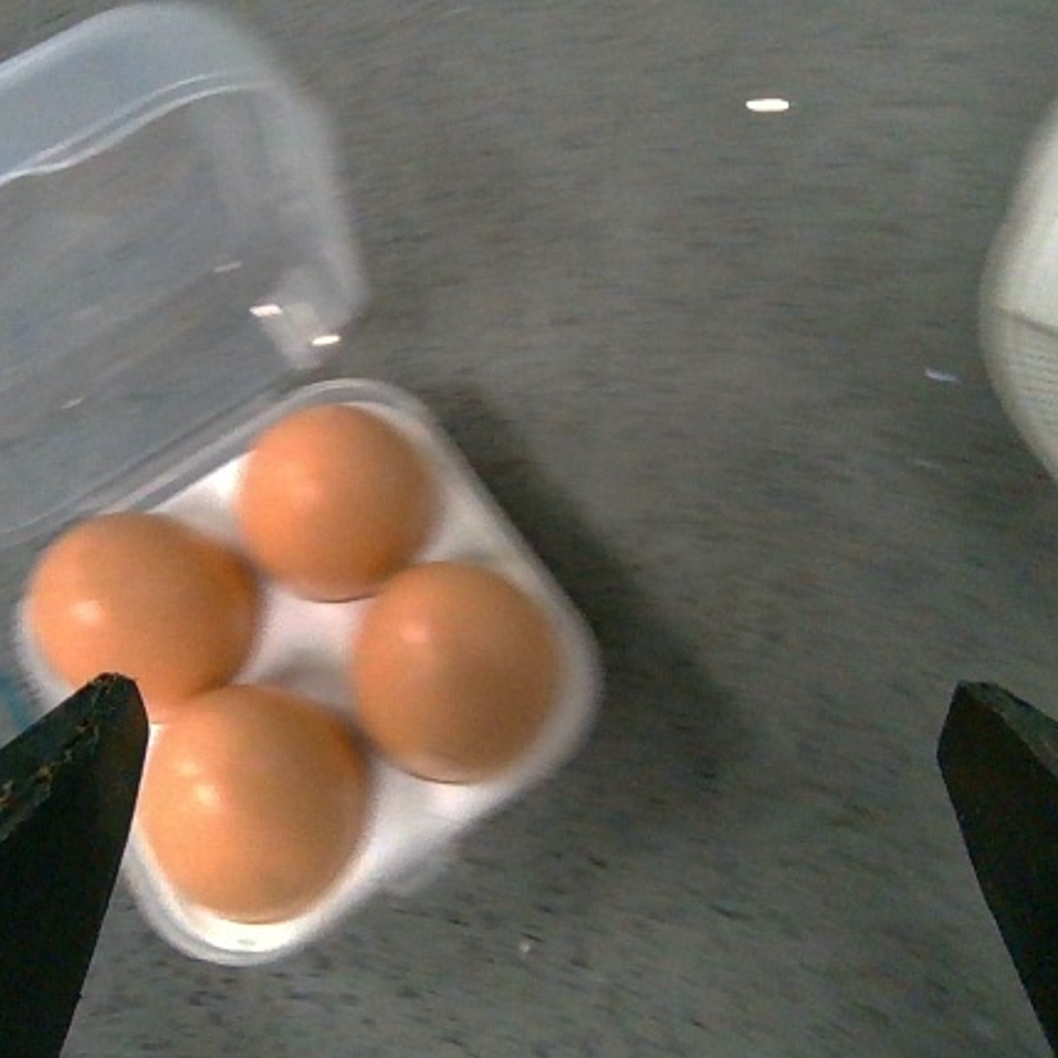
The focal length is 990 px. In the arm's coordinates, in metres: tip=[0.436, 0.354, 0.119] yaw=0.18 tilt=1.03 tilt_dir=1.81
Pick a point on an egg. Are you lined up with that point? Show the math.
Egg: at (255, 777)
Going straight down, the gripper lands at: (539, 877)
Gap right in the picture: about -0.051 m
Gap up in the picture: about 0.011 m
Picture right, in the arm's axes = (cos(yaw), sin(yaw)) = (cos(0.18), sin(0.18)) = (0.984, 0.179)
Picture up, in the arm's axes = (-sin(yaw), cos(yaw)) = (-0.179, 0.984)
Move = gap right * picture right + gap up * picture up = -0.051 * (0.984, 0.179) + 0.011 * (-0.179, 0.984) = (-0.052, 0.002) m
New position = tip + move = (0.436, 0.354) + (-0.052, 0.002) = (0.384, 0.356) m
Distance to move = sqrt((-0.052)^2 + 0.002^2) = 0.052 m
Lined up (within 0.02 m)? 0.052 >= 0.02, so no
